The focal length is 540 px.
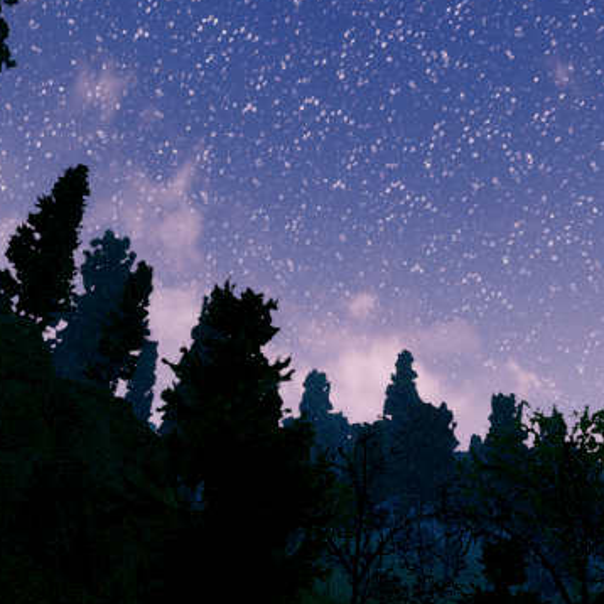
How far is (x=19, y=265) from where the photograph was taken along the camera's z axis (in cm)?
3801

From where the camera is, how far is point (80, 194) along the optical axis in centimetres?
4088

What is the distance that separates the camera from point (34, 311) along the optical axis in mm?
38408

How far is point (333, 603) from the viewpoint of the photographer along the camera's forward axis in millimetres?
47292
